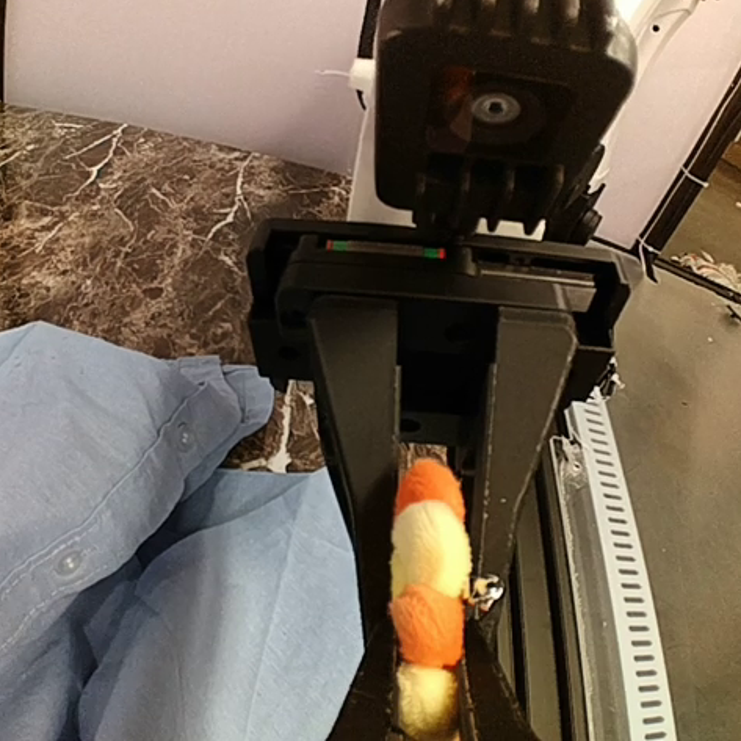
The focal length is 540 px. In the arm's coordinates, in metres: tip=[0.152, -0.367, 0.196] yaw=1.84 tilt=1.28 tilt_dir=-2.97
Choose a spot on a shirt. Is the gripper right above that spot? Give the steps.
Shirt: at (99, 553)
Going straight down, the gripper lands at: (416, 647)
Gap right in the image ~ -0.091 m
Gap up in the image ~ 0.044 m
Image right, in the arm's axes = (cos(yaw), sin(yaw)) = (cos(1.84), sin(1.84)) = (-0.266, 0.964)
Image up, in the arm's axes = (-sin(yaw), cos(yaw)) = (-0.964, -0.266)
Move = gap right * image right + gap up * image up = -0.091 * (-0.266, 0.964) + 0.044 * (-0.964, -0.266) = (-0.018, -0.099) m
New position = tip + move = (0.152, -0.367) + (-0.018, -0.099) = (0.134, -0.466) m
Distance to move = sqrt((-0.018)**2 + (-0.099)**2) = 0.101 m
Lined up (within 0.02 m)? 0.101 >= 0.02, so no
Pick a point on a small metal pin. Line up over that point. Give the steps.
Small metal pin: at (484, 588)
Going straight down, the gripper lands at: (416, 647)
Gap right in the image ~ 0.007 m
Gap up in the image ~ 0.006 m
Image right, in the arm's axes = (cos(yaw), sin(yaw)) = (cos(1.84), sin(1.84)) = (-0.266, 0.964)
Image up, in the arm's axes = (-sin(yaw), cos(yaw)) = (-0.964, -0.266)
Move = gap right * image right + gap up * image up = 0.007 * (-0.266, 0.964) + 0.006 * (-0.964, -0.266) = (-0.008, 0.005) m
New position = tip + move = (0.152, -0.367) + (-0.008, 0.005) = (0.144, -0.362) m
Distance to move = sqrt((-0.008)**2 + 0.005**2) = 0.009 m
Lined up before the move (within 0.02 m)? 0.009 < 0.02, so yes
